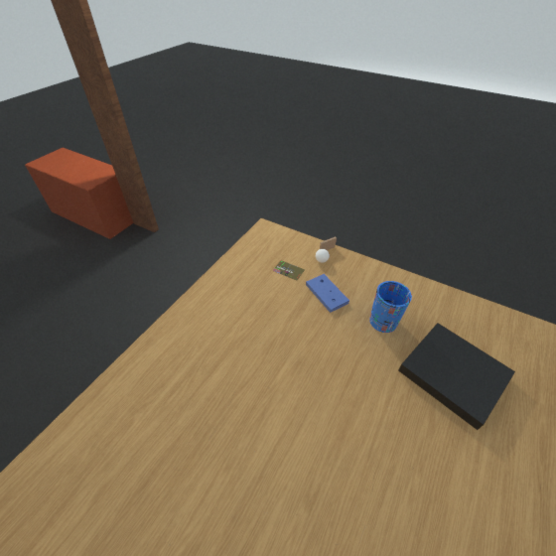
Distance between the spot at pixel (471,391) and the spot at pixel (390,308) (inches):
9.7in
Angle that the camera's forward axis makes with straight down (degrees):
44°
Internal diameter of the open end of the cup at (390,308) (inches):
3.0in
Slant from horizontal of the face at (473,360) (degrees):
0°
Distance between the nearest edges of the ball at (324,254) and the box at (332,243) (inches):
0.6in
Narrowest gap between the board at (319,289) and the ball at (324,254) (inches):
2.0in
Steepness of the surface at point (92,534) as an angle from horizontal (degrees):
0°
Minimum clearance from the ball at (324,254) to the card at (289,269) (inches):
2.0in
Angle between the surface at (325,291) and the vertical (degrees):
90°
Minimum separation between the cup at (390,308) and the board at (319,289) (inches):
2.7in
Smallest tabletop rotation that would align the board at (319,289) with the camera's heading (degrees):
31°
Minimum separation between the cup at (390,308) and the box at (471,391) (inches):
2.7in
